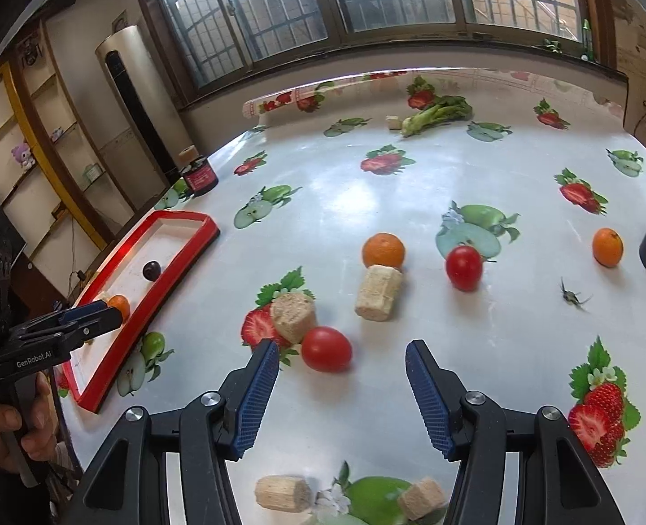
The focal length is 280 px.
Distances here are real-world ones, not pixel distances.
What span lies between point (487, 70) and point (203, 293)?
23.70 inches

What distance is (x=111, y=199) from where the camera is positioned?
5.420 feet

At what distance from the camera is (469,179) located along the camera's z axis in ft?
0.918

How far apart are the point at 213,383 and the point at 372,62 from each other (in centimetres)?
138.9

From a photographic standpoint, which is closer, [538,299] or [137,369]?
[538,299]

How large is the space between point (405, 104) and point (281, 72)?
1173mm

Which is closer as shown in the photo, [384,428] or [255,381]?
[255,381]

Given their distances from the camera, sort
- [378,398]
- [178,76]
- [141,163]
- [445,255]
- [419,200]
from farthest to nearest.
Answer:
[141,163]
[178,76]
[419,200]
[445,255]
[378,398]

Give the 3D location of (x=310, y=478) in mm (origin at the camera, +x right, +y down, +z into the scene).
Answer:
(-11, 135, 134)

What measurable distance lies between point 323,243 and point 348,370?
0.440 ft

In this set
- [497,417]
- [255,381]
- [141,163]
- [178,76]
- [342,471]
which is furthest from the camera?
[141,163]

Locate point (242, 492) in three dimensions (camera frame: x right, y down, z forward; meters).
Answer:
(-0.059, 0.156, 0.135)

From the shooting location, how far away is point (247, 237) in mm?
326

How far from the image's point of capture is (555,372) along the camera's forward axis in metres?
0.124

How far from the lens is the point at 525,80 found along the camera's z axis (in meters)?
0.336

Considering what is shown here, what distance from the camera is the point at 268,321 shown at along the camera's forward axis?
0.757 feet

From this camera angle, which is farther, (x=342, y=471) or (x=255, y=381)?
(x=342, y=471)

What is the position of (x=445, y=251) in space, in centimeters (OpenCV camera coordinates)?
(10.6, -1.1, 22.3)

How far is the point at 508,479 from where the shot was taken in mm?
94

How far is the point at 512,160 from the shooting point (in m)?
0.285

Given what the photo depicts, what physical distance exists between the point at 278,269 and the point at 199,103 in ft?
6.769

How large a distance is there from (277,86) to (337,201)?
1461 mm

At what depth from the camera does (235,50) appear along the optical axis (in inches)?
57.60
